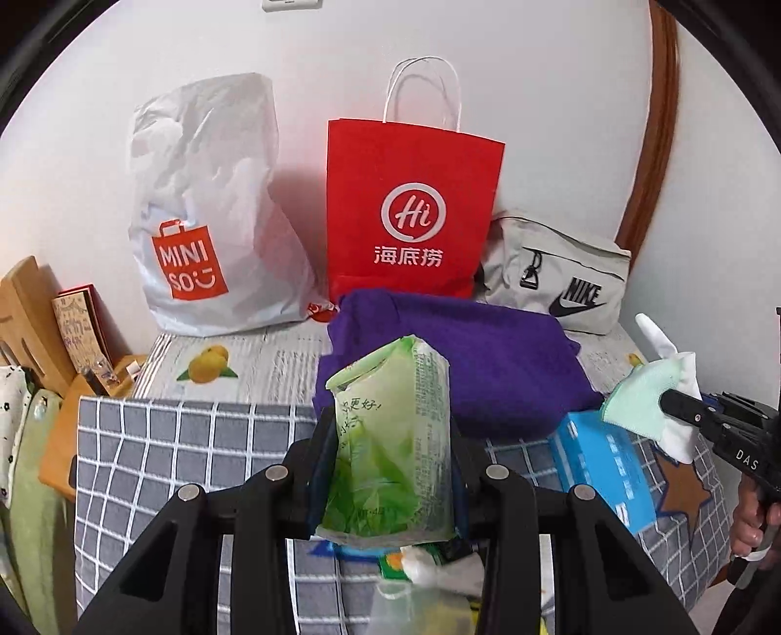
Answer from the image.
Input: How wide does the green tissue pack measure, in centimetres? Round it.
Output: 4 cm
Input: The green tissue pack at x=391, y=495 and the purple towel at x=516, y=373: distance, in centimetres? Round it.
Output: 34 cm
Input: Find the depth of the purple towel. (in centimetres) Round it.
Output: 38 cm
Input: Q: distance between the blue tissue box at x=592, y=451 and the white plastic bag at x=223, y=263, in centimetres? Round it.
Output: 44 cm
